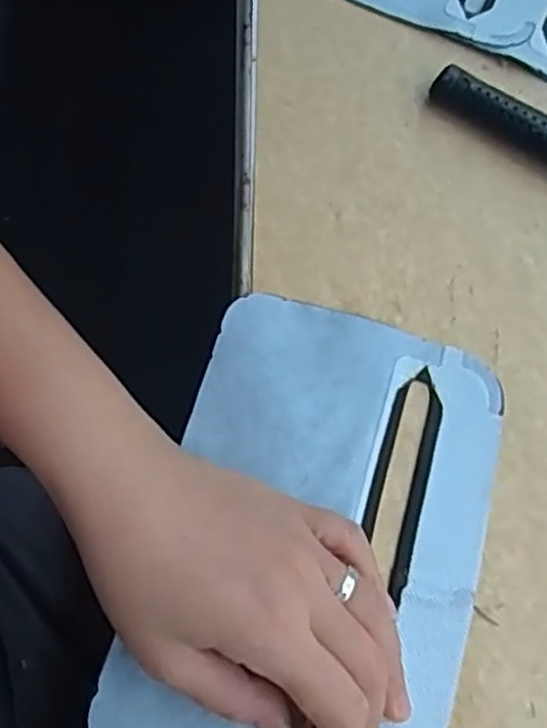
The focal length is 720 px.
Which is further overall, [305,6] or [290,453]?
[305,6]

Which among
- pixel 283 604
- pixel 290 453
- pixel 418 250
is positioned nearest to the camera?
pixel 283 604

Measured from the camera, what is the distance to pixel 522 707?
0.30m

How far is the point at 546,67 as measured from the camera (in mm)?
384

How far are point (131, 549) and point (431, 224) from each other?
210mm

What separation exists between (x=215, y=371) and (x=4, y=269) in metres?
0.10

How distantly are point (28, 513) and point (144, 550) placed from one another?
253 millimetres

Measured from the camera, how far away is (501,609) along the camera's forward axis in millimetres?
306

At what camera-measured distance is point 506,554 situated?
312 mm

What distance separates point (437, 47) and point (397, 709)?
0.32 metres

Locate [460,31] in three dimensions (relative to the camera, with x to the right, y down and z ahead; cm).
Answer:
(10.3, -18.7, 38.6)

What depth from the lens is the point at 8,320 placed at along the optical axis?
274 millimetres

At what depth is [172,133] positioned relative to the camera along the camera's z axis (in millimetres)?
1539

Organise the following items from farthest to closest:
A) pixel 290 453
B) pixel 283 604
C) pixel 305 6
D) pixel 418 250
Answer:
pixel 305 6
pixel 418 250
pixel 290 453
pixel 283 604

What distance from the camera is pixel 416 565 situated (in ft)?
1.00

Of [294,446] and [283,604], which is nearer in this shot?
[283,604]

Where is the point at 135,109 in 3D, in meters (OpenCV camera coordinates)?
(-0.320, -0.597, 1.591)

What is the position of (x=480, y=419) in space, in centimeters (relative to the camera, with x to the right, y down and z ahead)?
(9.0, 2.2, 32.5)

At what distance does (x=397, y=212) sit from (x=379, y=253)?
26 mm

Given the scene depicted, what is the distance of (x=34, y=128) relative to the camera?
1.59 m

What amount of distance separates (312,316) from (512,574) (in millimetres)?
134

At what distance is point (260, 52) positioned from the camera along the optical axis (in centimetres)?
37.3
